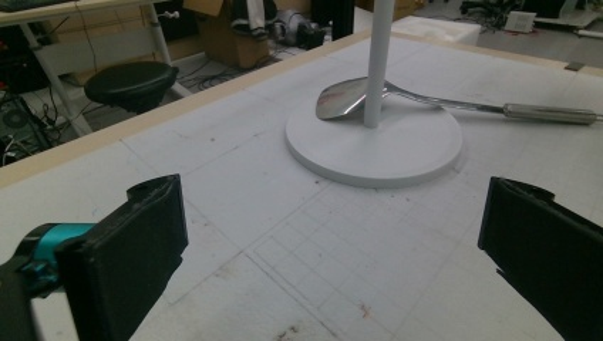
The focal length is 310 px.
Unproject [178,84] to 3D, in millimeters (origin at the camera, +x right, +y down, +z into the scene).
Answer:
(-780, -544, 1949)

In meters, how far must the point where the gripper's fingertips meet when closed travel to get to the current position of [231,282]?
0.154

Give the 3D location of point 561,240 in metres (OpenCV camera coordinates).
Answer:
(0.056, 0.015, 0.066)

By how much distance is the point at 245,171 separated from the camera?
33.6 cm

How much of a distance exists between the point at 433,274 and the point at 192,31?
8.509ft

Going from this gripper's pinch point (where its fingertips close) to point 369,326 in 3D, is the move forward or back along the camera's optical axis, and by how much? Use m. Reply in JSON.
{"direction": "forward", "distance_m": 0.089}

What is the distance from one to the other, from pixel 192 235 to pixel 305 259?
10.1 centimetres

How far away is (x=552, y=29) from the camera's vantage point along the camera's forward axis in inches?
105.95

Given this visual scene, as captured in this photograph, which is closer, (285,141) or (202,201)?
(202,201)

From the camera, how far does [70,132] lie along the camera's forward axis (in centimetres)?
155.3

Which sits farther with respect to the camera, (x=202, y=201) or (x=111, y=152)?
(x=111, y=152)

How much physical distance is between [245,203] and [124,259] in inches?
9.27

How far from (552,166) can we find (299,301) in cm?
30.1

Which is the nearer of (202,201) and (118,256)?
(118,256)

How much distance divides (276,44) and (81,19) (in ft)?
4.231

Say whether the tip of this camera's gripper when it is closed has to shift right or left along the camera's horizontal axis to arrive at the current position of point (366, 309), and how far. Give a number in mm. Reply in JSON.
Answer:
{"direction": "right", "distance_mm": 35}

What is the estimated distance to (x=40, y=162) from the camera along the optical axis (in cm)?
39.0

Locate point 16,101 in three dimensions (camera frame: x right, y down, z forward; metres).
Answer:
(-1.197, -0.289, 1.287)

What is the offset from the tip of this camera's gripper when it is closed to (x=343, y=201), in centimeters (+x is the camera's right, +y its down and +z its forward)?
(3.0, 2.2, 18.1)

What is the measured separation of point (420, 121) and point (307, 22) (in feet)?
7.690

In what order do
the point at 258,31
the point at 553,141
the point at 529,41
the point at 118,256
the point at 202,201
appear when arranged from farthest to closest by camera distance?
the point at 529,41 → the point at 258,31 → the point at 553,141 → the point at 202,201 → the point at 118,256

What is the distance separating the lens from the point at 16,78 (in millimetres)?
1719

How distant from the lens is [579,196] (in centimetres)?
28.7

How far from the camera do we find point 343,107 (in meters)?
0.399

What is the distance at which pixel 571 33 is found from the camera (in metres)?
2.588

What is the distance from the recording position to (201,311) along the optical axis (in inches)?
8.45

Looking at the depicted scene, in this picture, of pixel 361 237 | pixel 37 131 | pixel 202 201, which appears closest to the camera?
pixel 361 237
